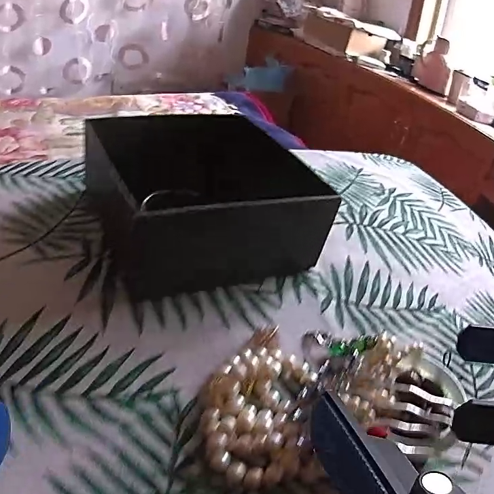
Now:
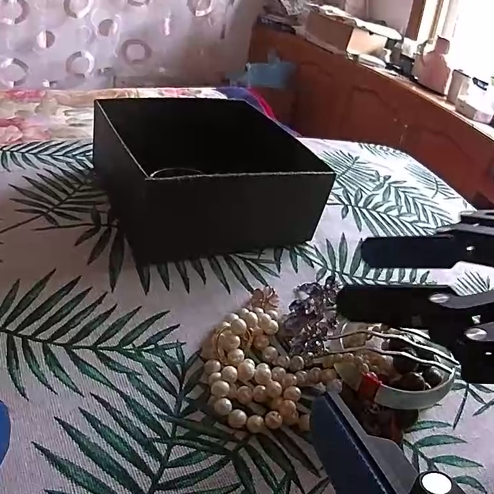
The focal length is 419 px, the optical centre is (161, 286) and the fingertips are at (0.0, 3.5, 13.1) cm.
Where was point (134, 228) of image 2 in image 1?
[126, 260]
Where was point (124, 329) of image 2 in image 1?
[117, 374]
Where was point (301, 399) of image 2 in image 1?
[303, 449]
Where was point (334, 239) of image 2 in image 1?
[339, 264]
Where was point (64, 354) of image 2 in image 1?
[54, 403]
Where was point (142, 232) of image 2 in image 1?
[134, 266]
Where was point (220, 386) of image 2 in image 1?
[218, 438]
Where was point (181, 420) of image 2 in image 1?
[176, 475]
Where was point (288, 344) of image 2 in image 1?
[290, 388]
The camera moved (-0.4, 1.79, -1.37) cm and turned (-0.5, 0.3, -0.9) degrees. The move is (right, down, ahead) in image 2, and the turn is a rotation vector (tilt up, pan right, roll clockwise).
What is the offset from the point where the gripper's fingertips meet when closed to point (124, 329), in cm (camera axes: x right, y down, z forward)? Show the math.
Same point in image 1: (117, 374)
Lens distortion: small
Without the rotation = (117, 374) rotated by (0.5, -0.3, 0.9) degrees = (114, 370)
Parallax in y = 370 - 329 = 41 px
Pixels from centre = 370 - 286 = 84 px
Depth = (focal length * move down - pixels from centre * move ahead) / parallax = (419 * 1.79 - 84 * (-1.37)) / 41 = (750.01 - (-115.08)) / 41 = 865.09 / 41 = 21.1 cm
Right of the camera = (x - centre x) * depth / focal length = (124 - 161) * 21.1 / 419 = -1.9 cm
Down from the camera = (y - centre y) * depth / focal length = (329 - 286) * 21.1 / 419 = 2.2 cm
From the fingertips = (right, down, depth) - fingertips = (-1.9, 2.2, 21.1) - (0.0, 3.5, 13.1) = (-1.9, -1.3, 8.0) cm
Would the fingertips close on that exact spot? no
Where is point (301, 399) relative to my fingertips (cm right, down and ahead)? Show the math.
Same point in image 1: (303, 449)
Lens distortion: too large to triangulate
Depth ~ 17.2 cm
Right of the camera ~ 6.1 cm
Down from the camera ~ 5.0 cm
From the fingertips = (right, down, depth) - fingertips = (6.1, 5.0, 17.2) - (0.0, 3.5, 13.1) = (6.1, 1.5, 4.1) cm
Would the fingertips close on that exact spot? no
